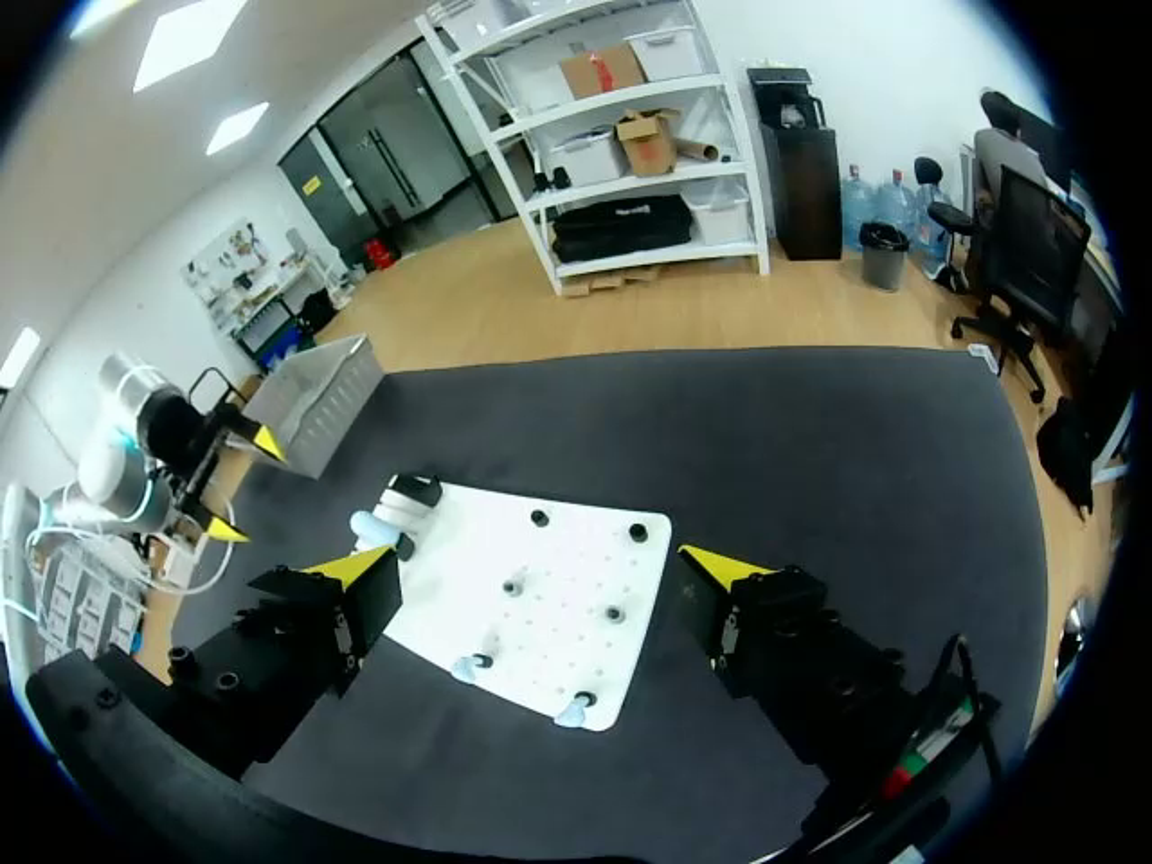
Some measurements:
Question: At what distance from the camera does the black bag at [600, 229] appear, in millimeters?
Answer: Approximately 1783 millimeters.

